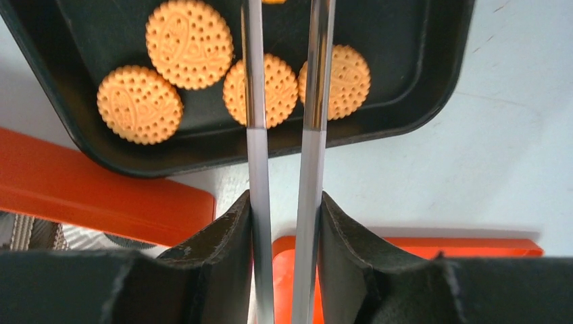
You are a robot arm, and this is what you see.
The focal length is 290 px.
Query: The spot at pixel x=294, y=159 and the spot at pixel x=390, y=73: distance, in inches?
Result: 3.7 inches.
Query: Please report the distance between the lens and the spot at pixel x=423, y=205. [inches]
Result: 10.9 inches.
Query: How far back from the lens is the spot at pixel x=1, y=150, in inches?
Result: 6.4 inches.
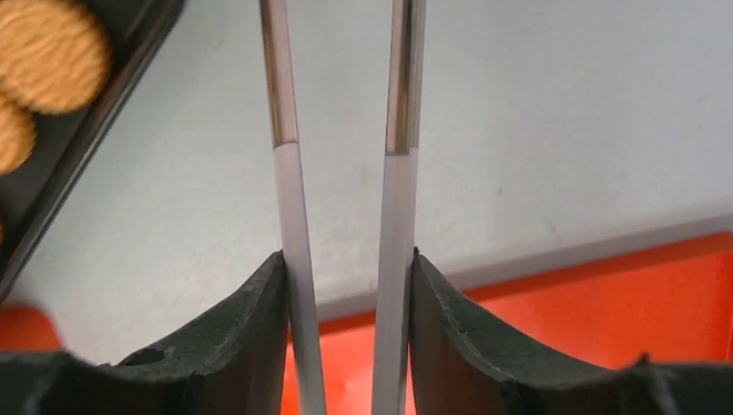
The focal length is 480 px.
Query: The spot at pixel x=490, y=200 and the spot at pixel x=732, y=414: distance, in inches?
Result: 8.6 inches.
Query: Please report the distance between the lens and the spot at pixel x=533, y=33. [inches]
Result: 8.2 inches.
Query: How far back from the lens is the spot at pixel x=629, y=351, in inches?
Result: 11.9 inches.
